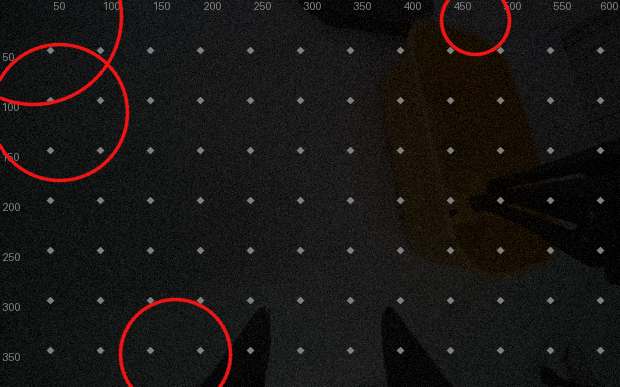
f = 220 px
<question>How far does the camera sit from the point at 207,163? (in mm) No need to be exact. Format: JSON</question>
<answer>{"value_mm": 174}</answer>
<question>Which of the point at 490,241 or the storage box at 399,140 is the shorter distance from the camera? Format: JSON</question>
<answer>{"value": "storage box at 399,140"}</answer>
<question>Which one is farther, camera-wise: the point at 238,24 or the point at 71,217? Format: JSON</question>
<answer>{"value": "point at 238,24"}</answer>
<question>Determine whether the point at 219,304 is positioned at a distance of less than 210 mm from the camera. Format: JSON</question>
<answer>{"value": true}</answer>
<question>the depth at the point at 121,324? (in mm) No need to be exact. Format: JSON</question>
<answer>{"value_mm": 136}</answer>
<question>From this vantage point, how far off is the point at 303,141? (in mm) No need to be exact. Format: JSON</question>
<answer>{"value_mm": 210}</answer>
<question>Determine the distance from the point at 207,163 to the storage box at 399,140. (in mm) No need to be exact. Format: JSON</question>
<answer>{"value_mm": 179}</answer>
